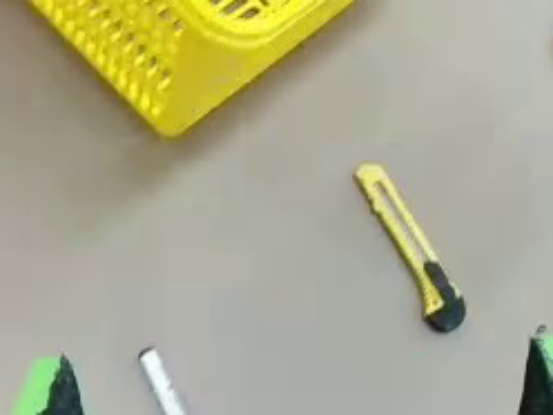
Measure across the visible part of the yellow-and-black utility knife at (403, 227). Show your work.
True span ≈ 14.5 cm
Edges: (371, 164), (454, 329)
Apparent span = √((454 − 371)² + (329 − 164)²) = 185 px
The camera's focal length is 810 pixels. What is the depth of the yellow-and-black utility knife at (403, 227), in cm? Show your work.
Depth = focal length × true span / apparent span = 810 × 14.5 / 185 = 63.5 cm
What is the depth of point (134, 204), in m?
0.56
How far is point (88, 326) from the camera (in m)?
0.51
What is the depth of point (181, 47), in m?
0.47
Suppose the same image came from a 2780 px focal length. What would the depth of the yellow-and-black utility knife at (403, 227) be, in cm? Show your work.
Depth = focal length × true span / apparent span = 2780 × 14.5 / 185 = 217.9 cm
